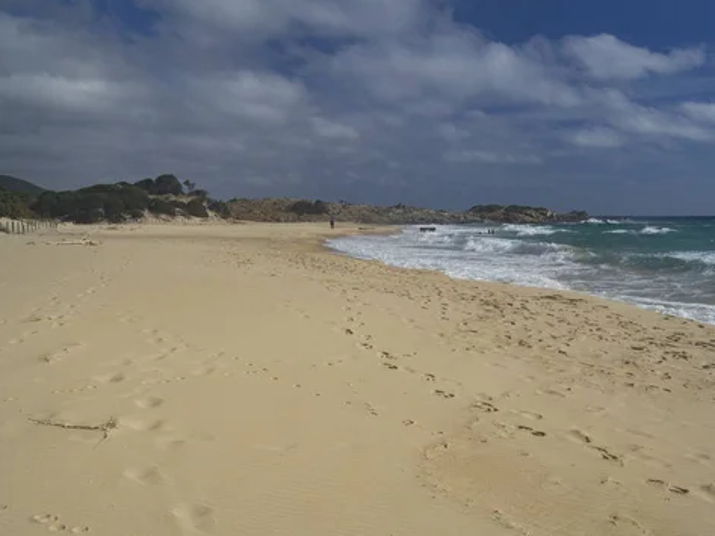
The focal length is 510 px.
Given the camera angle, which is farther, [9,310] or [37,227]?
[37,227]

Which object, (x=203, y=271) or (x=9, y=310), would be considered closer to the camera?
(x=9, y=310)

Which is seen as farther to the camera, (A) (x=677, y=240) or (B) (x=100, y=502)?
(A) (x=677, y=240)

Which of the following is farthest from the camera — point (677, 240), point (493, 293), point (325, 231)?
point (325, 231)

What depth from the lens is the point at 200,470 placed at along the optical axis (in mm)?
3475

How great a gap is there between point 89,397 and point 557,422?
4.32m

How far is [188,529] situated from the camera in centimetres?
280

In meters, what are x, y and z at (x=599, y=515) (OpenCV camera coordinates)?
(1.58, 1.62, 3.26)

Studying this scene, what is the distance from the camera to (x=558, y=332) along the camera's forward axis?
8.39 metres

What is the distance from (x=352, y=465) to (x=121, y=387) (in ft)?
8.38

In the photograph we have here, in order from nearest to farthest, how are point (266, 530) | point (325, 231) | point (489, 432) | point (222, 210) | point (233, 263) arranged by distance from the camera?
point (266, 530) → point (489, 432) → point (233, 263) → point (325, 231) → point (222, 210)

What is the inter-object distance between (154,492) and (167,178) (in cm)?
7370

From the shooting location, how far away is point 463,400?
207 inches

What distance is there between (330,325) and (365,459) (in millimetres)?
4232

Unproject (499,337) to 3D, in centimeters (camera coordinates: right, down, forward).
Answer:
(224, 110, 793)

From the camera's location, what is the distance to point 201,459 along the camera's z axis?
11.9ft

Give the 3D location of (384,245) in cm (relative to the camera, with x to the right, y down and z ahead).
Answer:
(180, -146, 3326)

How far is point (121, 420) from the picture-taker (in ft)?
13.7

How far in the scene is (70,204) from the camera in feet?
177

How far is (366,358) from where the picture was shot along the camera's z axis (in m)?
6.47

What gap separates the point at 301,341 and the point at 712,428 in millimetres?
4765

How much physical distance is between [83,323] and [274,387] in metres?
3.58

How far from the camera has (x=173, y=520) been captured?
2.87 meters
